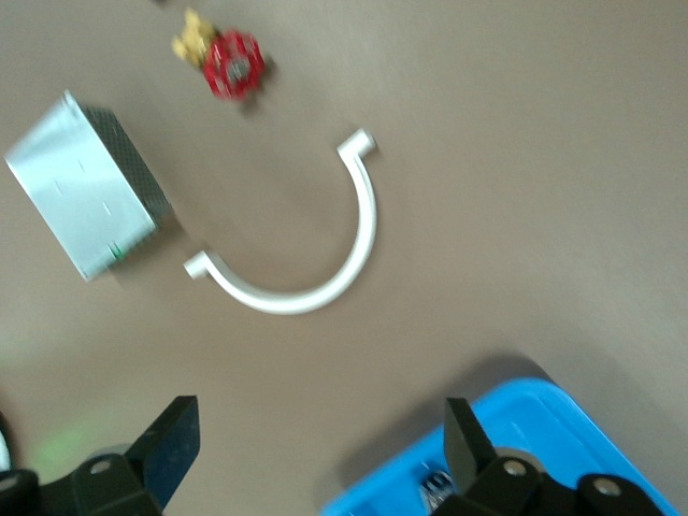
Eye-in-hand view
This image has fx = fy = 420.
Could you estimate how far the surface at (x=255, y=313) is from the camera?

About 15.4 in from the camera.

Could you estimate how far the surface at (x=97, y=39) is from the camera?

About 14.7 in from the camera.

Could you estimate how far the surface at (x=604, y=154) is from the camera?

About 11.9 in from the camera.

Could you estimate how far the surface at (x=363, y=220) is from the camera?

About 12.8 in from the camera.

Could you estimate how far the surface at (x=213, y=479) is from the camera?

About 17.4 in from the camera.

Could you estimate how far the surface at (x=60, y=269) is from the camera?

About 17.0 in from the camera.

